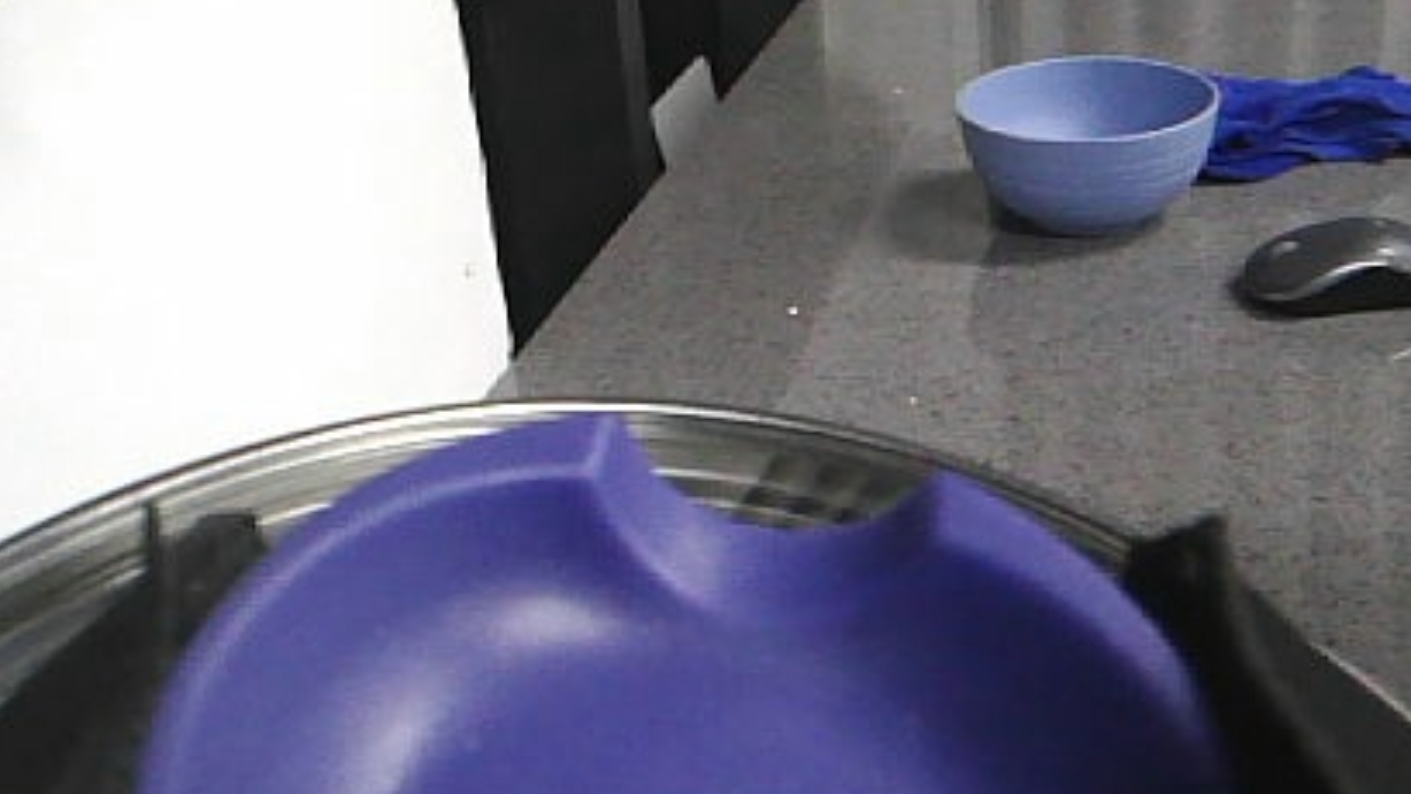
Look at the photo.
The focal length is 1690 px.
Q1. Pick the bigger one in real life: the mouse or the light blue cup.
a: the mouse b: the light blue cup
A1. b

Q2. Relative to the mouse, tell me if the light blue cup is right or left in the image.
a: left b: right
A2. a

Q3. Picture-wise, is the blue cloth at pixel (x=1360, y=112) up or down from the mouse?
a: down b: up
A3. b

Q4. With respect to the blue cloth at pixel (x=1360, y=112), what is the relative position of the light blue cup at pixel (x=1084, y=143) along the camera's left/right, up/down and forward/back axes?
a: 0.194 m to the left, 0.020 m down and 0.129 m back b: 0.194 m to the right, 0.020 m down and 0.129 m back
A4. a

